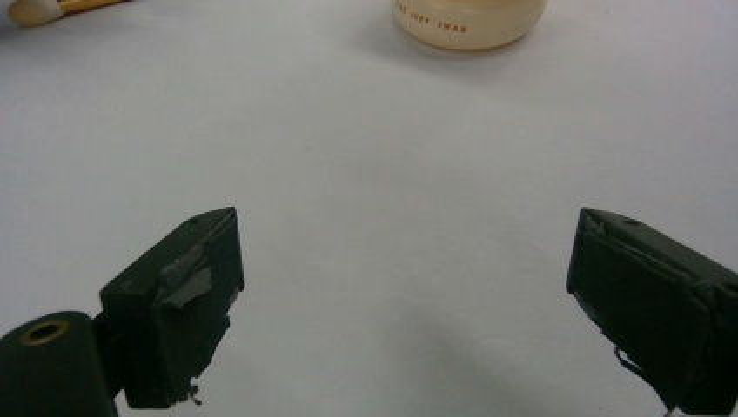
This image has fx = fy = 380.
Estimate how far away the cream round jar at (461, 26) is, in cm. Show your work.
Real size ~ 8.5 cm
Opposite edges: (399, 26), (533, 26)
Size in the image = 533 - 399 = 134 px
Depth = focal length * real size / size in the image = 380 * 8.5 / 134 = 24.1 cm
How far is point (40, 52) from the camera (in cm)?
27.4
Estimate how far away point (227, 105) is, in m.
0.226
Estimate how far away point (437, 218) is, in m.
0.170
